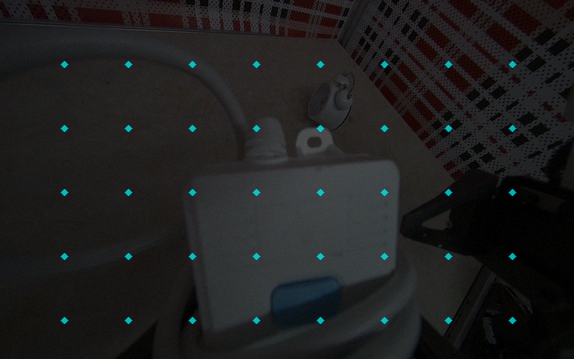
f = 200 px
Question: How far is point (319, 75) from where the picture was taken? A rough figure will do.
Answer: 552 mm

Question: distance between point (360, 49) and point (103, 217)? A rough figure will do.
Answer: 817 mm

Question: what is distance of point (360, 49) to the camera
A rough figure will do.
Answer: 714 mm

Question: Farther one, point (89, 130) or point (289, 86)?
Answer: point (289, 86)

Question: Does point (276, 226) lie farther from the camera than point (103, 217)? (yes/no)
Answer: no

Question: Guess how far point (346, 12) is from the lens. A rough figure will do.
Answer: 669 mm

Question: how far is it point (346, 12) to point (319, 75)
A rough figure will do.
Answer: 297 mm

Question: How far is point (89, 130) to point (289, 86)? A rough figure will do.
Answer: 371 mm

